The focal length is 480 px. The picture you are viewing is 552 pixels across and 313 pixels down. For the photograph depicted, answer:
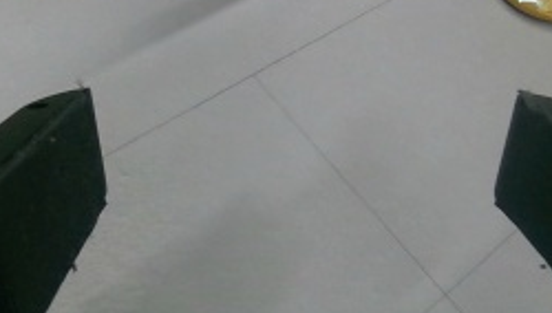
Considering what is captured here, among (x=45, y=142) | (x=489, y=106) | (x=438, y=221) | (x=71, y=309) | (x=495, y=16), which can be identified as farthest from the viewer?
(x=495, y=16)

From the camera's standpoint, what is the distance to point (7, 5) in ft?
0.559

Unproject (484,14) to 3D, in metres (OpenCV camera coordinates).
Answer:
(0.081, -0.056, 0.188)

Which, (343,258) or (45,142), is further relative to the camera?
(343,258)

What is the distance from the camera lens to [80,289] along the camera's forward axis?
12.5 cm

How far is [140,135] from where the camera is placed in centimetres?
15.0

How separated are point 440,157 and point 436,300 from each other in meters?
0.046

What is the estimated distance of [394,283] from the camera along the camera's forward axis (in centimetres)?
13.5

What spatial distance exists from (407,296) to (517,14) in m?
0.125

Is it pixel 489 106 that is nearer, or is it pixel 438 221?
pixel 438 221

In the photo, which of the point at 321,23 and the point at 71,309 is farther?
the point at 321,23

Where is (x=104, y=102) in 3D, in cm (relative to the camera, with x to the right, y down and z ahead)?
(-5.5, -1.8, 15.5)

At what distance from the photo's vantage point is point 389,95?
16.6 centimetres

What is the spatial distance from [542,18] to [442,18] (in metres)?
0.039

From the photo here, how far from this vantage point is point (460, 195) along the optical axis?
150 millimetres

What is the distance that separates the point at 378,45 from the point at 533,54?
0.059 metres

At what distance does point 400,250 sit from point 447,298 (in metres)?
0.018

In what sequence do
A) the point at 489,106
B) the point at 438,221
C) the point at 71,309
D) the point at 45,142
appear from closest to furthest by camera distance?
the point at 45,142 → the point at 71,309 → the point at 438,221 → the point at 489,106

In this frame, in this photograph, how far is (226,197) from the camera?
5.61 inches

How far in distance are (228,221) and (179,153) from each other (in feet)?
0.089

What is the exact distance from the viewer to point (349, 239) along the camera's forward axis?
14.0 centimetres

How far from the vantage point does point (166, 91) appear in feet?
0.521

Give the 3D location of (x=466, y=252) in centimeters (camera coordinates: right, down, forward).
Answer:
(5.6, 2.8, 14.1)
